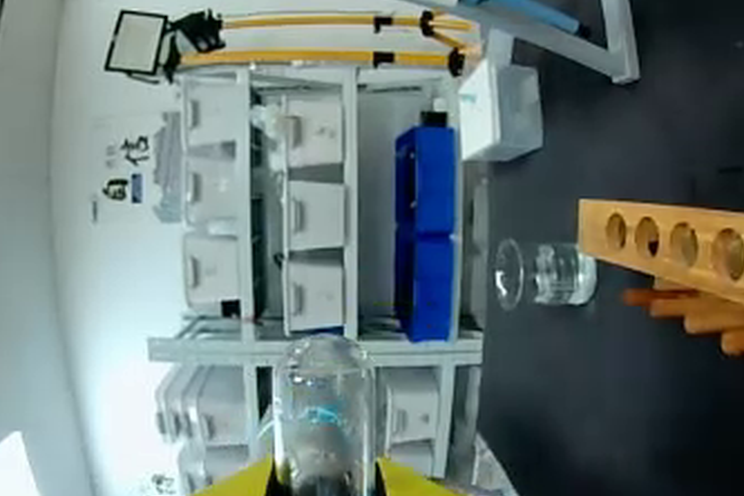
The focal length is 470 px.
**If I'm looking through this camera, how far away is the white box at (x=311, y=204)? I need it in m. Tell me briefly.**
Along the camera's viewing axis, the white box at (x=311, y=204) is 1.742 meters out.

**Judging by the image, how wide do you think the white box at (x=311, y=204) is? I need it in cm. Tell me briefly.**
The real-world width of the white box at (x=311, y=204) is close to 22.7 centimeters.

